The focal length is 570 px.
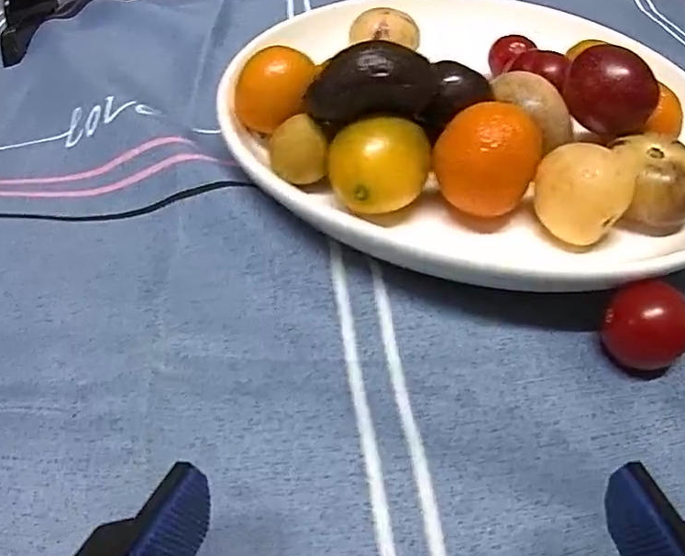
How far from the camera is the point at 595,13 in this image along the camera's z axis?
39.7 centimetres

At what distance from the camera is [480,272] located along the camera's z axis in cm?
16.5

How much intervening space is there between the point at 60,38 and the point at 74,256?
28.8cm

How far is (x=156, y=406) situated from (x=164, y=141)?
0.427ft

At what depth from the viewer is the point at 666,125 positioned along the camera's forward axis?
22.8 cm

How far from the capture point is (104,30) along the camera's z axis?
38.9 centimetres

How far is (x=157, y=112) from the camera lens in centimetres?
27.3

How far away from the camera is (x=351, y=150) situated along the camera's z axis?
7.78 inches

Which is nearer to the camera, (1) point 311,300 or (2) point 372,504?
(2) point 372,504

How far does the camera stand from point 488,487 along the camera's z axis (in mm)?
147

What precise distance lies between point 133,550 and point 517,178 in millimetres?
172

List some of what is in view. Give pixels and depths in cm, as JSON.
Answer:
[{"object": "white plate", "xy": [498, 269], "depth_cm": 16.1}, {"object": "tomato", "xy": [646, 324], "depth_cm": 15.8}]

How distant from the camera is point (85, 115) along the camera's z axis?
0.933 feet

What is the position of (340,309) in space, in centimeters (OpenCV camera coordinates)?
(-0.1, 1.0, 19.2)

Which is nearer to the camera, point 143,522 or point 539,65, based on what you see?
point 143,522

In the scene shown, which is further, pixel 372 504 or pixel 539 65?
pixel 539 65

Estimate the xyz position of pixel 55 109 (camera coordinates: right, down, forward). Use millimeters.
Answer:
(-177, -104, 303)

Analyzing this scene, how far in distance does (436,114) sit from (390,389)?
0.358ft
